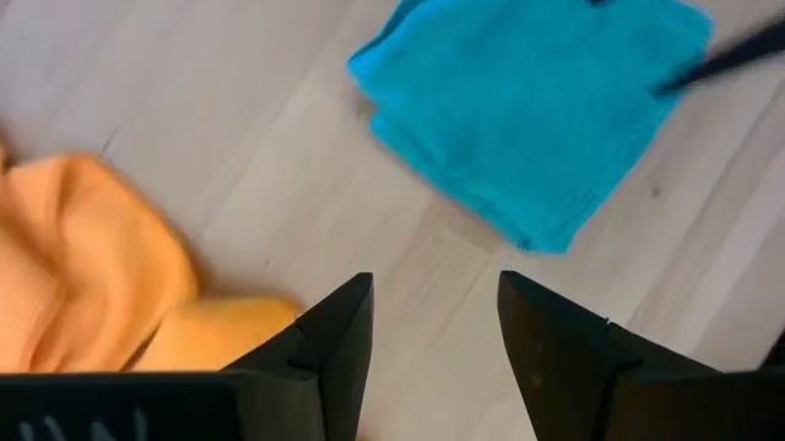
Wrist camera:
Input: Is the orange towel at (96, 273) less than 0.09 m from where the fingers end? (yes/no)
Output: no
Input: Along the gripper's pointing direction, would the teal towel at (508, 83) lie beyond a 0.09 m advance? (yes/no)
Output: yes
Input: Should the TCP slide left or right to align with the teal towel at (508, 83)?
Output: right
